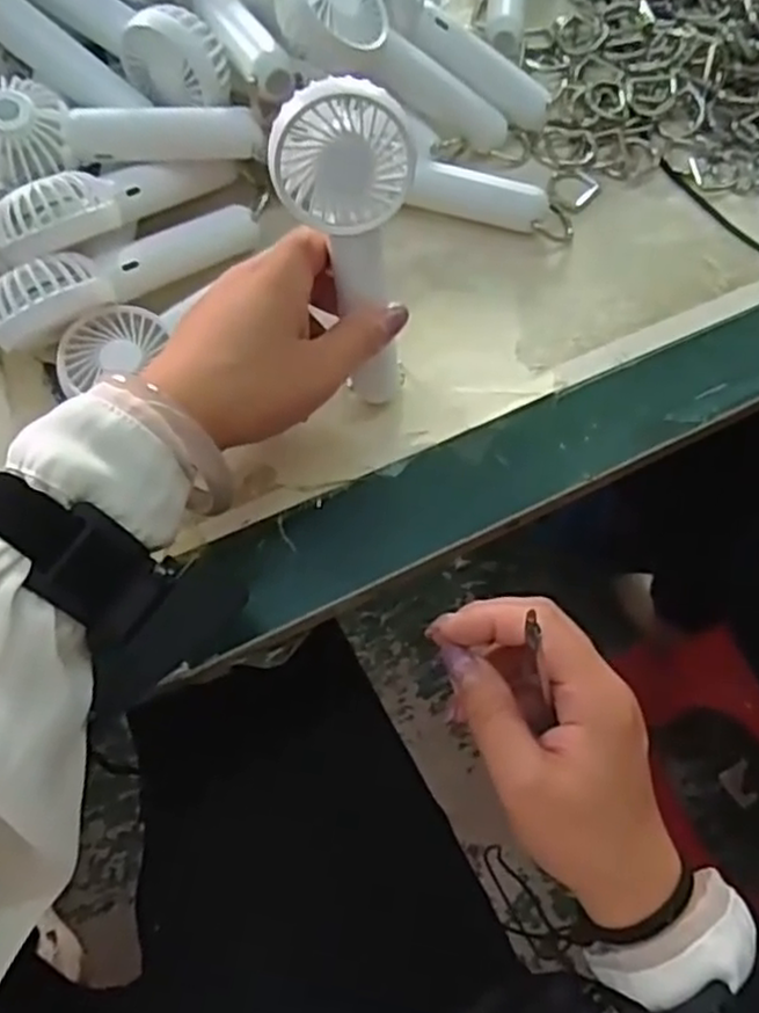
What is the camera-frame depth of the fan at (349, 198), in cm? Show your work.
Edges: (380, 87), (357, 395)
Physical span across the view ~ 13.8 cm
Apparent span = sqrt((380 - 357)**2 + (395 - 87)**2) = 309 px
Focal length ~ 810 px
Distance = focal length * physical span / apparent span = 810 * 13.8 / 309 = 36.2 cm
